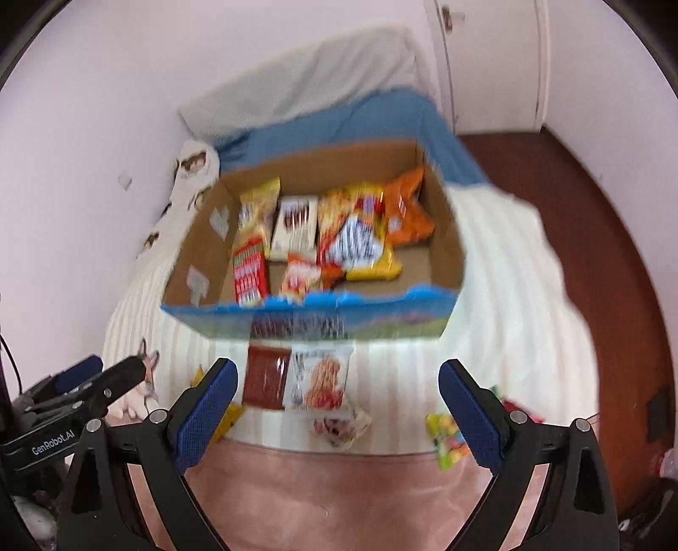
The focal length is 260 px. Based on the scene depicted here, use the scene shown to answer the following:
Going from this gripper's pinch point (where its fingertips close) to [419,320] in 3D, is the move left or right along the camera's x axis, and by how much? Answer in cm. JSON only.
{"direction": "right", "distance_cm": 8.0}

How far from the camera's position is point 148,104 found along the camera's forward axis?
97.7 centimetres

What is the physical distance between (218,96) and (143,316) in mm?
1530

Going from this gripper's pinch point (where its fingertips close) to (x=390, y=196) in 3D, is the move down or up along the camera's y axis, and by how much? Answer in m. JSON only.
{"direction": "up", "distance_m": 0.163}

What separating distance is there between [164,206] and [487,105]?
7.308 ft

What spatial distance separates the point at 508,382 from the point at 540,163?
1.833 meters

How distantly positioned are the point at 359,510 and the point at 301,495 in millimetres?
79

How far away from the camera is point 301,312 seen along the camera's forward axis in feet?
0.779

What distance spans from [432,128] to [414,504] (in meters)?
1.231

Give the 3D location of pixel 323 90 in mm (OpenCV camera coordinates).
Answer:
(-80, -1181, 1247)

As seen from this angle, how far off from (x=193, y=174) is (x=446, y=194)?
55.36 inches

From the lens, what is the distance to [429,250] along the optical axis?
13.41 inches

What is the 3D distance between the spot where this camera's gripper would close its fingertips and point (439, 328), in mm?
176

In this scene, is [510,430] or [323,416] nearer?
[510,430]

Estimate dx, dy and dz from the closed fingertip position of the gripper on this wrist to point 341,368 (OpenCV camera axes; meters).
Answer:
(0.004, 0.060, 0.175)

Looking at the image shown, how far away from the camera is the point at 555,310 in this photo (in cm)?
25.2

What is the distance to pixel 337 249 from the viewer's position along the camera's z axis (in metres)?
0.338

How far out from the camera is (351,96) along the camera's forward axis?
127.6 cm

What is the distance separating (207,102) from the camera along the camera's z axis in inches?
48.07

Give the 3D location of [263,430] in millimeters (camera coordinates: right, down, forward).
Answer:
(-96, 188, 298)

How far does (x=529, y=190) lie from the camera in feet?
3.870

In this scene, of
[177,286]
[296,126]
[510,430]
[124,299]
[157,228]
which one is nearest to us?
[510,430]

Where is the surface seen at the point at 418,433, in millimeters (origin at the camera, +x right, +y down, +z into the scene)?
(94, 167, 256)

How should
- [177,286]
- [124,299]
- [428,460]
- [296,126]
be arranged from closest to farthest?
[428,460], [177,286], [124,299], [296,126]

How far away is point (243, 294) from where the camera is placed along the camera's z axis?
35.1 cm

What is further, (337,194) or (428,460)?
(337,194)

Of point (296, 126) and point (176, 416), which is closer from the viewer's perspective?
point (176, 416)
